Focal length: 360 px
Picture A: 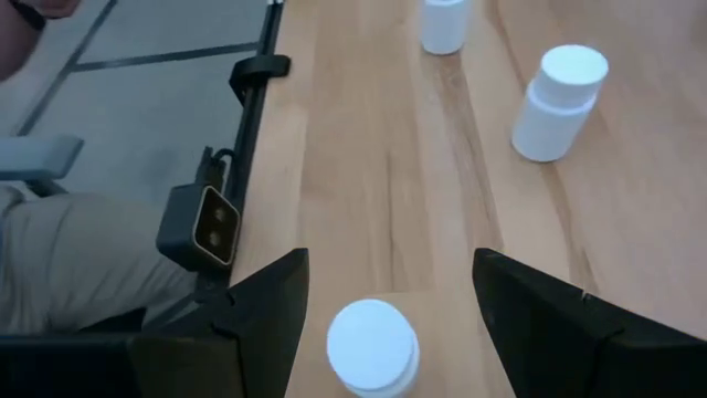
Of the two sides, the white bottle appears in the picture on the right.
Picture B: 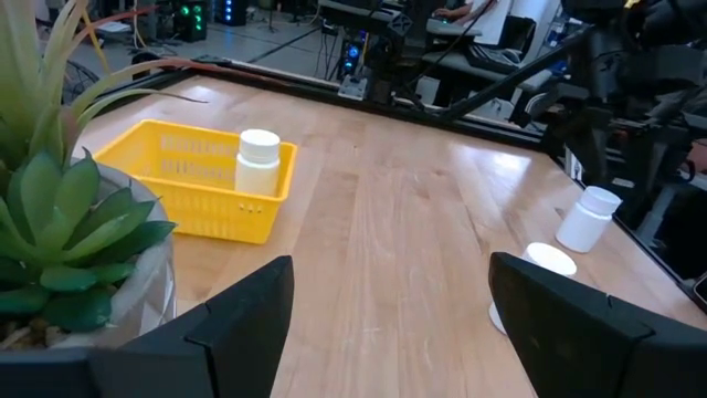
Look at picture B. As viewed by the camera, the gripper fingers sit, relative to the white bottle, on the left.
